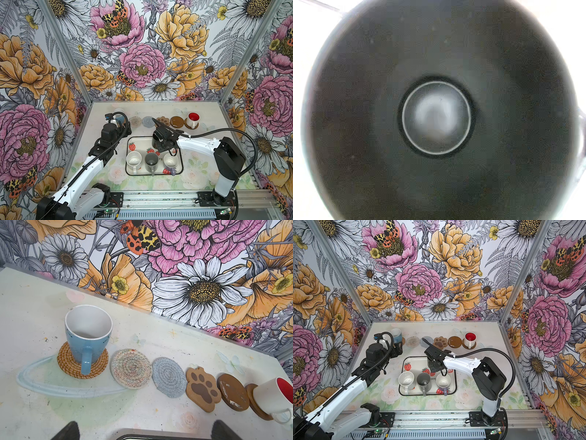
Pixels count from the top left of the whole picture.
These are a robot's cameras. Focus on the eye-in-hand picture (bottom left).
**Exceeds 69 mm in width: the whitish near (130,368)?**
yes

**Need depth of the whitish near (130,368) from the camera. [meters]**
Estimated at 0.367 m.

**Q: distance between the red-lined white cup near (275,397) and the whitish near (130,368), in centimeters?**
Somewhere around 40.9 cm.

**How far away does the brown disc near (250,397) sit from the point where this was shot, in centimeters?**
It's about 46.4 cm away.

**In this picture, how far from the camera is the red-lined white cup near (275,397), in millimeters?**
The camera is 408 mm from the red-lined white cup near (275,397).

